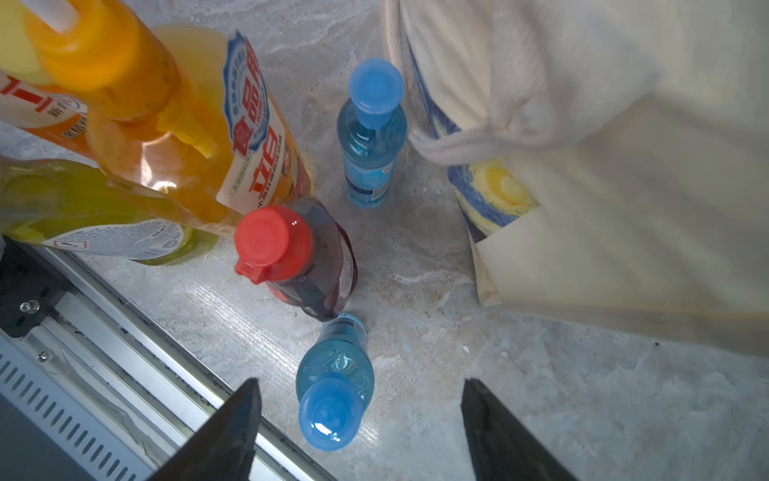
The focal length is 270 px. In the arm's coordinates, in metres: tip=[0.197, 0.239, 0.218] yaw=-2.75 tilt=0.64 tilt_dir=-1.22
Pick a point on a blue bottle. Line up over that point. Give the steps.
Blue bottle: at (334, 366)
Going straight down, the gripper lands at: (365, 348)
Gap right in the picture ≈ -0.018 m
Gap up in the picture ≈ -0.007 m
Picture right, in the arm's axes = (cos(yaw), sin(yaw)) = (cos(-2.75), sin(-2.75)) = (-0.924, -0.382)
Picture up, in the arm's axes = (-sin(yaw), cos(yaw)) = (0.382, -0.924)
Move = gap right * picture right + gap up * picture up = -0.018 * (-0.924, -0.382) + (-0.007) * (0.382, -0.924) = (0.014, 0.013) m
Goal = tip + move = (0.197, 0.239) + (0.014, 0.013) = (0.211, 0.252) m
Distance to move = sqrt(0.014^2 + 0.013^2) = 0.019 m
Already lined up (within 0.02 m)? 0.019 < 0.02, so yes
